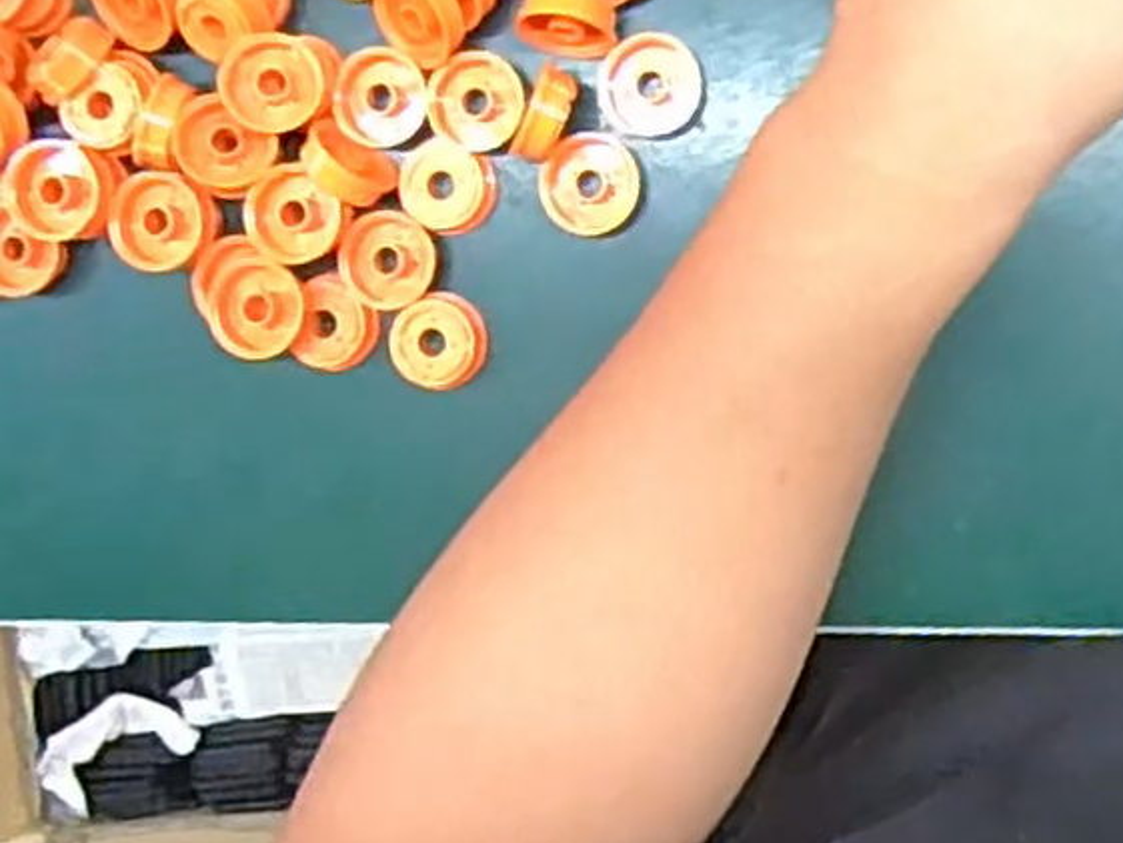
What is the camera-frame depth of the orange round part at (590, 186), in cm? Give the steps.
Edge pixels: (537, 188), (643, 188)
Actual size across the view ≈ 2.8 cm
Size in pixels = 643 - 537 = 106 px
Focal length ≈ 1350 px
Depth = focal length · actual size / size in pixels = 1350 · 2.8 / 106 = 35.7 cm
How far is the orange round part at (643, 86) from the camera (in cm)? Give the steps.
Edge pixels: (595, 86), (704, 86)
Actual size across the view ≈ 2.8 cm
Size in pixels = 704 - 595 = 109 px
Depth = focal length · actual size / size in pixels = 1350 · 2.8 / 109 = 34.7 cm
